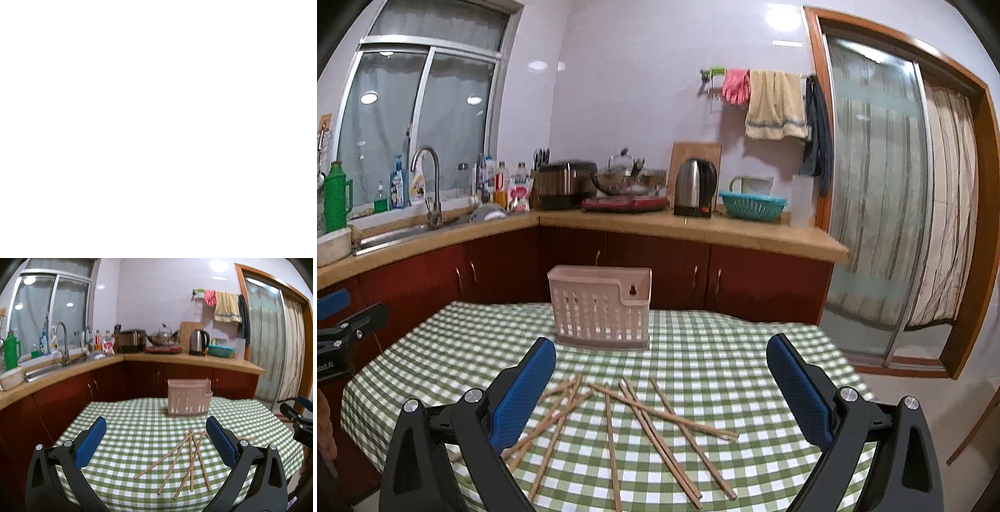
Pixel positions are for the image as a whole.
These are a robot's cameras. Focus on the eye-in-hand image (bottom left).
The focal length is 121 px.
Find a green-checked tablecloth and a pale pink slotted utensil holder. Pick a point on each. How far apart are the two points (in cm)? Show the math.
Green-checked tablecloth: pixel (127, 426), depth ~ 43.0 cm
Pale pink slotted utensil holder: pixel (188, 397), depth ~ 44.8 cm
Difference across the image ~ 25.8 cm
Depth difference = 44.8 - 43.0 = 1.8 cm
Total distance = sqrt(difference across the image**2 + depth difference**2) = sqrt(25.8**2 + 1.8**2) = 25.9 cm
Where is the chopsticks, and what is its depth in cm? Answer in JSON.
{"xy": [191, 459], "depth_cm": 27.7}
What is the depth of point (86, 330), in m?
1.04
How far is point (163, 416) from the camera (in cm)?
49.6
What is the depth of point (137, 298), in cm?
131.7
